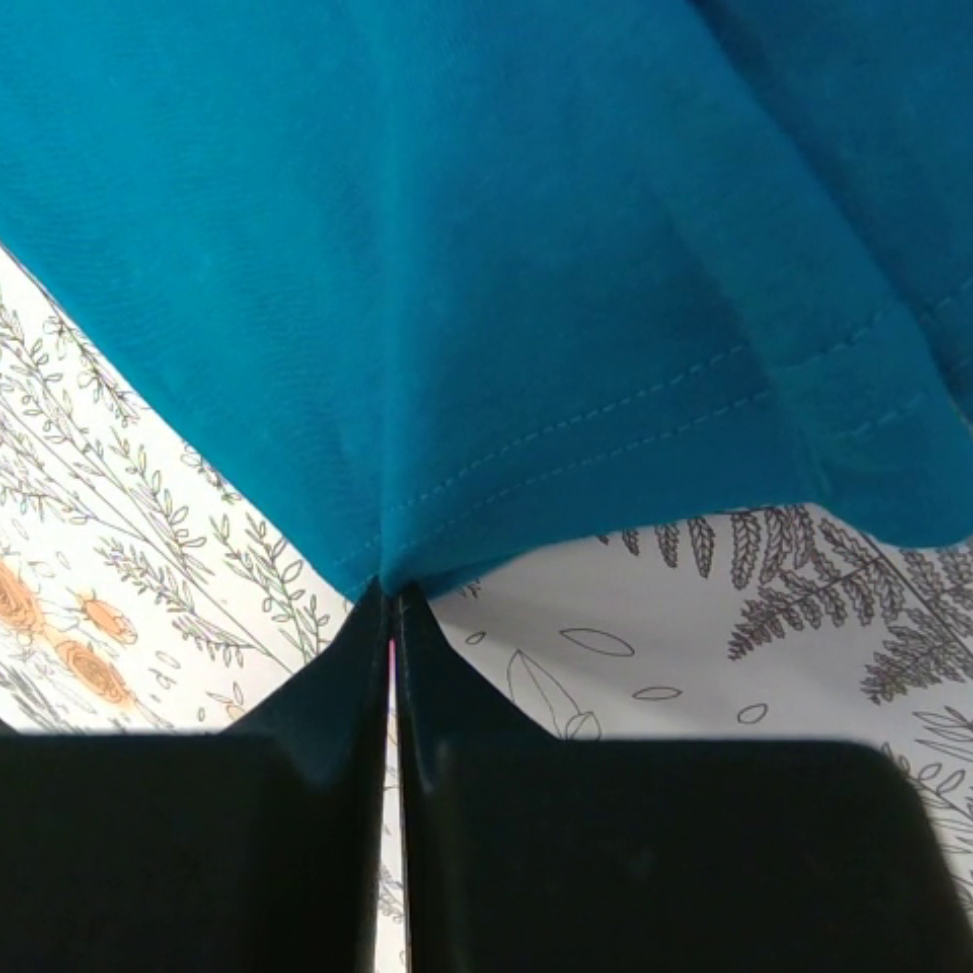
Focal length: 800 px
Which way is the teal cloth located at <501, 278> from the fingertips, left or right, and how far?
1.5 centimetres to the right.
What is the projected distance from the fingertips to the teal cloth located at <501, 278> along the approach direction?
0.7 centimetres.
